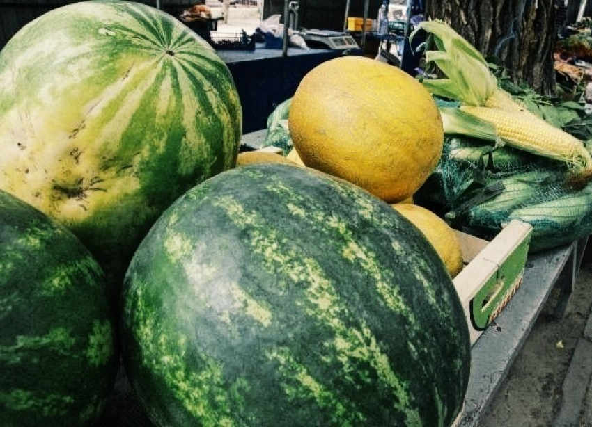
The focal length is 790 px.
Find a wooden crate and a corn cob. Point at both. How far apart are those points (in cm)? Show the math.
Wooden crate: at (491, 273), depth ≈ 109.9 cm
Corn cob: at (511, 197), depth ≈ 134.4 cm
Offset in the image plane ≈ 14.6 cm
Depth offset = 134.4 - 109.9 = 24.5 cm
Distance = sqrt(offset in the image plane^2 + depth offset^2) = sqrt(14.6^2 + 24.5^2) = 28.5 cm
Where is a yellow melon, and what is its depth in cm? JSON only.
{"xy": [366, 126], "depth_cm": 105.1}
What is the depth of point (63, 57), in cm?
93.5
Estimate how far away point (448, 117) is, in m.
1.349
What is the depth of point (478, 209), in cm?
131.9
